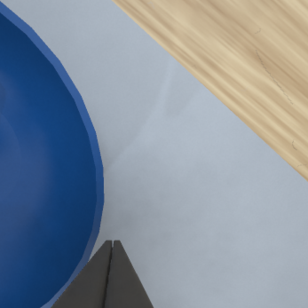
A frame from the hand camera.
What depth does the camera see the spot at pixel (x=240, y=120) at (cm)?
17.7

The spot at pixel (x=253, y=253) is how far from the camera (cm)?
19.7

What's the distance from my viewpoint to the spot at pixel (x=58, y=251) (cm)?
16.0

what depth is the spot at pixel (x=50, y=270) at
(in cm)
15.8

What depth does the camera see the spot at pixel (x=97, y=245) at (cm)?
19.2

Where along the depth axis is the spot at pixel (x=232, y=275), counting from the camera (cm)?
20.0

For this image, is the spot at pixel (x=205, y=78) less than 10 cm away from the camera? (Y/N)
N.

